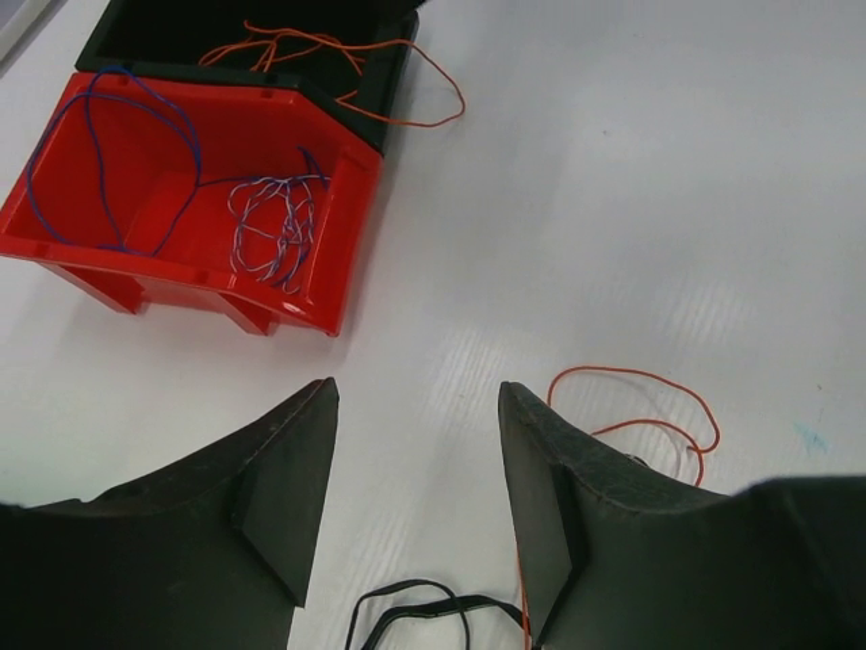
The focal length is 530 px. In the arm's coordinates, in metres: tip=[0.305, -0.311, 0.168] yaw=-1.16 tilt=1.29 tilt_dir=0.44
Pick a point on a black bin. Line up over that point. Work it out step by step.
Black bin: pixel (157, 39)
Going straight down, the gripper lands at: (455, 468)
Error right in the image ≈ -0.192 m
Error up in the image ≈ 0.275 m
Image right, in the arm's axes = (cos(yaw), sin(yaw)) = (cos(-1.16), sin(-1.16)) = (0.399, -0.917)
Image up, in the arm's axes = (-sin(yaw), cos(yaw)) = (0.917, 0.399)
Move = error right * image right + error up * image up = -0.192 * (0.399, -0.917) + 0.275 * (0.917, 0.399) = (0.176, 0.286) m
Target = tip + move = (0.305, -0.311) + (0.176, 0.286) = (0.481, -0.025) m
Distance to move = sqrt(0.176^2 + 0.286^2) = 0.336 m
Lined up already (within 0.02 m)? 0.336 >= 0.02, so no
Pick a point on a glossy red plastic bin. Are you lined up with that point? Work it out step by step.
Glossy red plastic bin: pixel (253, 129)
Going straight down, the gripper lands at: (455, 468)
Error right in the image ≈ -0.111 m
Error up in the image ≈ 0.184 m
Image right, in the arm's axes = (cos(yaw), sin(yaw)) = (cos(-1.16), sin(-1.16)) = (0.399, -0.917)
Image up, in the arm's axes = (-sin(yaw), cos(yaw)) = (0.917, 0.399)
Move = error right * image right + error up * image up = -0.111 * (0.399, -0.917) + 0.184 * (0.917, 0.399) = (0.124, 0.175) m
Target = tip + move = (0.305, -0.311) + (0.124, 0.175) = (0.429, -0.136) m
Distance to move = sqrt(0.124^2 + 0.175^2) = 0.214 m
Lined up (within 0.02 m)? 0.214 >= 0.02, so no
